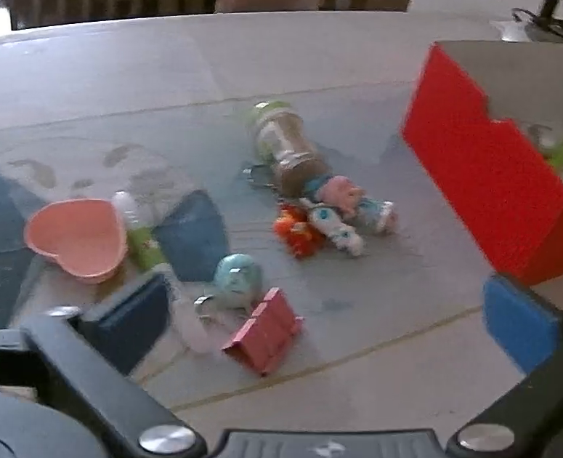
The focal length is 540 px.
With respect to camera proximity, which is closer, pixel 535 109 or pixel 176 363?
pixel 176 363

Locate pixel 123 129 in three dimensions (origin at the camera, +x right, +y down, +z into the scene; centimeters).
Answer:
(-14.4, -8.6, 47.5)

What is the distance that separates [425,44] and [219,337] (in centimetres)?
50.0

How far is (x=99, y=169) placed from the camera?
44.0 cm

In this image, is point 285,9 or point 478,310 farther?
point 285,9

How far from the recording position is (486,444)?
0.062 m

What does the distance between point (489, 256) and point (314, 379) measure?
0.622 feet

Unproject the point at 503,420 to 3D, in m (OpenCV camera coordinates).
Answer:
(0.029, 0.027, 0.067)

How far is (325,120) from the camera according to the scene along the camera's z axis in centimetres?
52.8

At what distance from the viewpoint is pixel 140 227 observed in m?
0.384

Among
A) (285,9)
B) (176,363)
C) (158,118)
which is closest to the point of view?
(176,363)

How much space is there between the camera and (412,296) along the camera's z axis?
39.4 cm

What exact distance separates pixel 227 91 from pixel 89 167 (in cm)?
16.9

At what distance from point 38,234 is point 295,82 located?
12.55 inches

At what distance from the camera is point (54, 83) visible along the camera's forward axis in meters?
0.506

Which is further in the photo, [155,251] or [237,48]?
[237,48]

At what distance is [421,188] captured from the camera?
0.480m

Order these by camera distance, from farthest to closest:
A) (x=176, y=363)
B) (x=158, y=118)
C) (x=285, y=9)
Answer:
(x=285, y=9), (x=158, y=118), (x=176, y=363)

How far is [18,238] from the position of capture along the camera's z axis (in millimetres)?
377

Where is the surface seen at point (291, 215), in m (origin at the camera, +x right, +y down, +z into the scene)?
(0.008, -0.010, 0.422)

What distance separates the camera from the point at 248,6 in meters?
1.071

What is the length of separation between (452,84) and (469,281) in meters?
0.167

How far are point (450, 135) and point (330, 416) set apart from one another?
26.2cm
